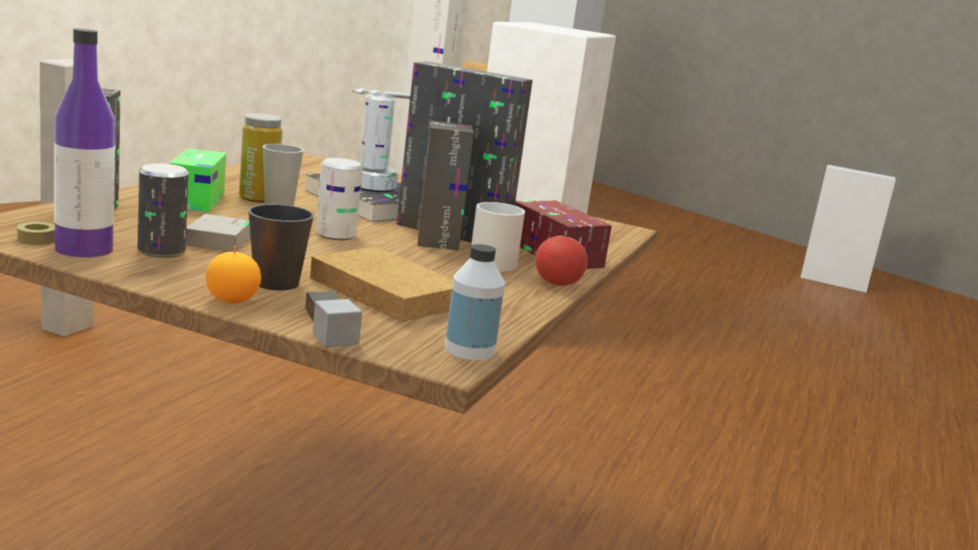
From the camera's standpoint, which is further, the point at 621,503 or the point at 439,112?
the point at 621,503

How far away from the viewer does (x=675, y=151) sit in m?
5.04

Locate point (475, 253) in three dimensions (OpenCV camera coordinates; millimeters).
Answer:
(-16, -26, 1140)

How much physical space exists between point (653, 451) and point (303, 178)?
1.06 meters

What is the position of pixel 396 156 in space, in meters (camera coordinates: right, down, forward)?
(-0.459, -0.588, 4.832)

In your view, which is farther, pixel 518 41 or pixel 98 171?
pixel 518 41

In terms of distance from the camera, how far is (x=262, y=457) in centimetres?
206.3

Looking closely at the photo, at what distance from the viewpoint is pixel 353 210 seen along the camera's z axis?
155.7 cm

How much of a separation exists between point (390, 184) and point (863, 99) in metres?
3.19

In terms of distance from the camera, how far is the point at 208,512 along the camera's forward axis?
6.051 ft

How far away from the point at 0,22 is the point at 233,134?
40.20 inches

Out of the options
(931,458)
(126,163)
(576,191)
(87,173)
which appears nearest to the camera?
(87,173)

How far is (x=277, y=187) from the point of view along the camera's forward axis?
165.1cm

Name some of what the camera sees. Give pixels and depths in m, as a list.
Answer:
- cube (337,322): 1.134 m
- bottle (84,158): 1.286 m

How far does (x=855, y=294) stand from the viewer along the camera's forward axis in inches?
153.70

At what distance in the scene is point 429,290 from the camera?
1.28m

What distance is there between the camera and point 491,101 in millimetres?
1579

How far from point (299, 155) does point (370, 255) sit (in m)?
0.34
